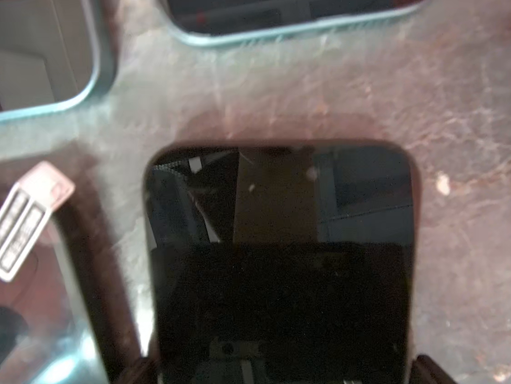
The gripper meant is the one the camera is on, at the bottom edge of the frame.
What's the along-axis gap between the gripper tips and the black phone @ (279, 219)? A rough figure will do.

Approximately 1 centimetre.

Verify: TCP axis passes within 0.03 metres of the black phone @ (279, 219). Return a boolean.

false

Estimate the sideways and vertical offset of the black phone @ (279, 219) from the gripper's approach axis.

Shift 0.001 metres right and 0.045 metres up.

